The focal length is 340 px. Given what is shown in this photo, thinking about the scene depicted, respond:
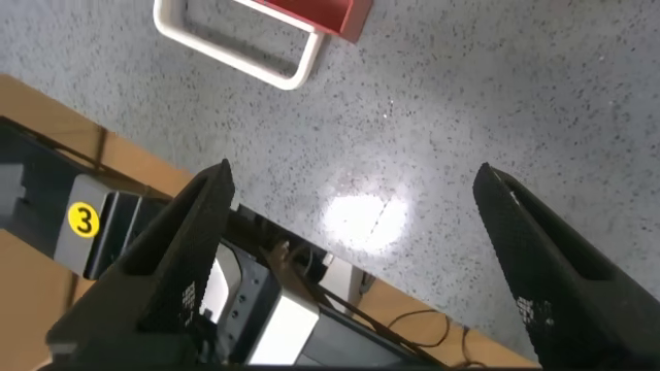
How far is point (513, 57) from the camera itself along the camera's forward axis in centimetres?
25.8

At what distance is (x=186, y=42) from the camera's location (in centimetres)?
28.9

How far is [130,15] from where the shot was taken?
0.33m

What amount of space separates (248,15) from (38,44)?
260mm

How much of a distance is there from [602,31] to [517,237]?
240 mm

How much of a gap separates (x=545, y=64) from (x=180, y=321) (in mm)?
295

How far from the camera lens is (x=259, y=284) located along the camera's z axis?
433 millimetres

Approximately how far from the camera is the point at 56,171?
44.6 centimetres

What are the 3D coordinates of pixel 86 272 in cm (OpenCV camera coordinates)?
(-33.5, 11.6, 46.0)

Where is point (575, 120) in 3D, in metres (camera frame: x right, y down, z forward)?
(0.193, -0.054, 0.258)

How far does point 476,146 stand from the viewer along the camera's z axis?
0.922 feet

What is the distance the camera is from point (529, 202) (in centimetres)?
10.1

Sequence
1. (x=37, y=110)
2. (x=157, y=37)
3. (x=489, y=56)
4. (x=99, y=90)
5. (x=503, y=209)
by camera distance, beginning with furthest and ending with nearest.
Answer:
(x=37, y=110)
(x=99, y=90)
(x=157, y=37)
(x=489, y=56)
(x=503, y=209)

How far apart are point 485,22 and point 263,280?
1.196 ft

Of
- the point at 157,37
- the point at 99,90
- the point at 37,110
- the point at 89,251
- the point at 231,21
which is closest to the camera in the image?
the point at 231,21

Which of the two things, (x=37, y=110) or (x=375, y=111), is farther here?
(x=37, y=110)

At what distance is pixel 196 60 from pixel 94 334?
1.039 feet

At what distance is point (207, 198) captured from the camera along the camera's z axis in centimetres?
10.5

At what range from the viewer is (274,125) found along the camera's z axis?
324mm

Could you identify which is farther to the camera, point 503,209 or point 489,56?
point 489,56

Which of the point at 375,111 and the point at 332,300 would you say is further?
the point at 332,300

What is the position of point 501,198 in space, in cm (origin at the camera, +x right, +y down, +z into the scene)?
(5.6, 0.3, 10.7)

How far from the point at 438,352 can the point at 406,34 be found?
1.26 meters
